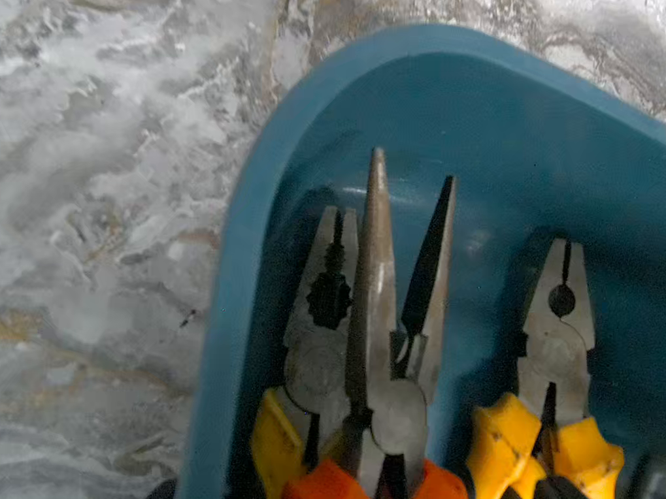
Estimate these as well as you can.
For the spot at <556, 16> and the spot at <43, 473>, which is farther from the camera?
spot at <556, 16>
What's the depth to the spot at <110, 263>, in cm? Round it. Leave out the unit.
13
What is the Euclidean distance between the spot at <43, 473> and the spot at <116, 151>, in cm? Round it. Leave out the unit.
8
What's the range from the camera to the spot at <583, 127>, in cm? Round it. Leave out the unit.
12
